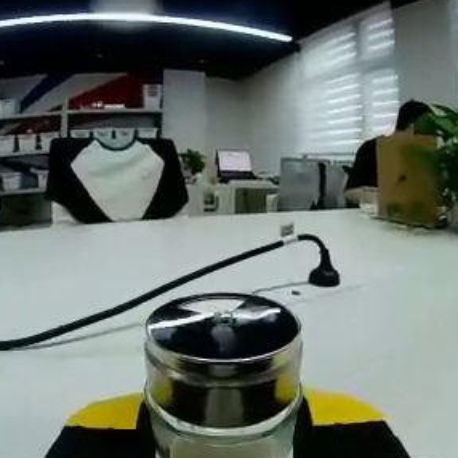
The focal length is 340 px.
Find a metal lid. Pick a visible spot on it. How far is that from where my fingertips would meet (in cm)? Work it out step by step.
Where the fingertips would meet: pixel (220, 376), depth ≈ 12.4 cm
Metal lid: pixel (218, 337), depth ≈ 8.4 cm
Ahead = object depth - fingertip depth = 8.4 - 12.4 = -4.0 cm
Right of the fingertips ≈ 0.0 cm
Down from the fingertips ≈ -2.7 cm
Total distance = √(ahead² + right² + down²) = √((-4.0)² + 0.0² + (-2.7)²) = 4.8 cm
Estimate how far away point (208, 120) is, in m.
4.892
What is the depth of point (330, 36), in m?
3.189
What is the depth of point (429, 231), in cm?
75.0
